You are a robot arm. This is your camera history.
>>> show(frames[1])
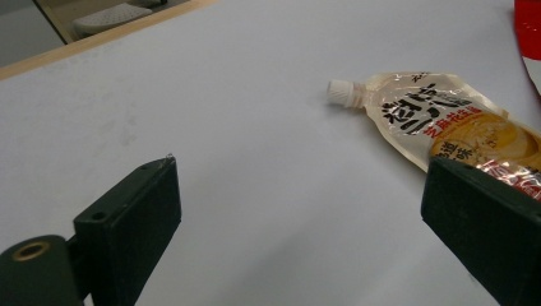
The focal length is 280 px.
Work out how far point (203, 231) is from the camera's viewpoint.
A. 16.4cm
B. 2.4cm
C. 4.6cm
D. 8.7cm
A.
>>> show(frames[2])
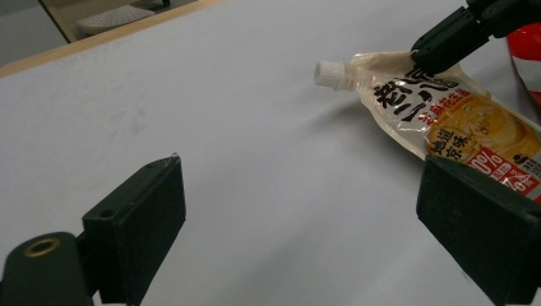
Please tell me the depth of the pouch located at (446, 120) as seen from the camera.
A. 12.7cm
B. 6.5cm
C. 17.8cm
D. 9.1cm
C.
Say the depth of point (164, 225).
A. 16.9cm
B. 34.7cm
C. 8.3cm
C.
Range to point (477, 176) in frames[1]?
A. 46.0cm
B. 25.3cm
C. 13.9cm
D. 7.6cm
D.
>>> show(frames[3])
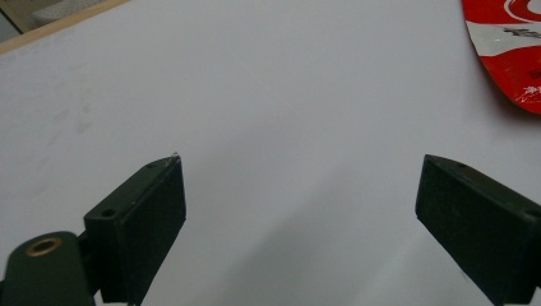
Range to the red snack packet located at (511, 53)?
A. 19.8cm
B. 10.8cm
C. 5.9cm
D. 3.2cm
A.
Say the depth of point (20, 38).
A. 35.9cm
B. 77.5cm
A.
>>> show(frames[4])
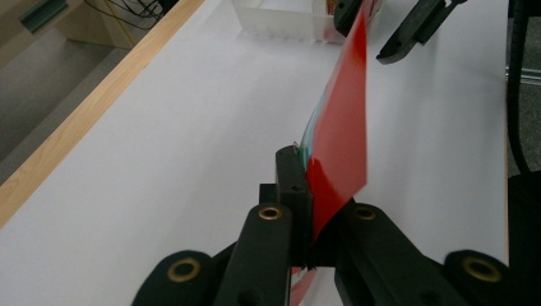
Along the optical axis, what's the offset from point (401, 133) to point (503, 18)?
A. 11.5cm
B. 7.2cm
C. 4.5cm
B.
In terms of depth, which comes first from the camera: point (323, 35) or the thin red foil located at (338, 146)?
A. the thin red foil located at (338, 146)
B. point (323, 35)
A.
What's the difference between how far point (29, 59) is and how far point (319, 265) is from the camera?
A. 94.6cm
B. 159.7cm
B.
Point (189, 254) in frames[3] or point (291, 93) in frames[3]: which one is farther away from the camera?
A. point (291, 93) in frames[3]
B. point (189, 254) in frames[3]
A.
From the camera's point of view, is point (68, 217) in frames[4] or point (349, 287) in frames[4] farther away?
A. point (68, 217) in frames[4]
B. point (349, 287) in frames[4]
A.
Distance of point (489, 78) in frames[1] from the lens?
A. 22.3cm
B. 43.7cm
A.
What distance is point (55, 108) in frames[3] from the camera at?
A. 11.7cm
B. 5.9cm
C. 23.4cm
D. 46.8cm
C.
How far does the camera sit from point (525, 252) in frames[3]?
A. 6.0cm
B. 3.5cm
A.
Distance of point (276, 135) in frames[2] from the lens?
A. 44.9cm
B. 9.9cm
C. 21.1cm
C.
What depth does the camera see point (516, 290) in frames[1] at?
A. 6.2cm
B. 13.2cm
A.
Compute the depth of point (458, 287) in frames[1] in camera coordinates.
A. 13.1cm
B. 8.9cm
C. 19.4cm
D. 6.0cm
A.
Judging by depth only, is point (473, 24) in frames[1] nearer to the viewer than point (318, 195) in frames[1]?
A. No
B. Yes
A.
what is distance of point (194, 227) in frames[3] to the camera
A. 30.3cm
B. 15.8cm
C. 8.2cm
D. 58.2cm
B.
